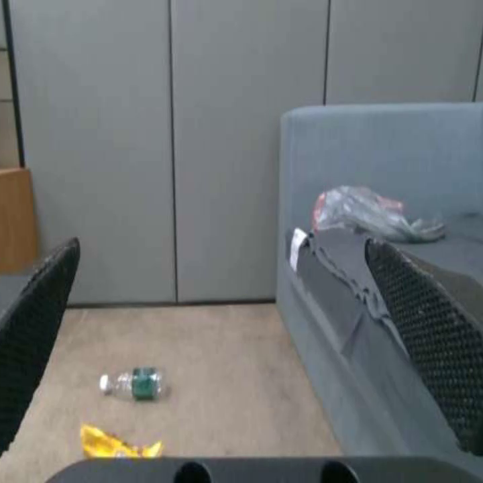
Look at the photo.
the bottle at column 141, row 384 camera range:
33.7 inches.
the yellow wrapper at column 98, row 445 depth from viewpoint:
27.8 inches.
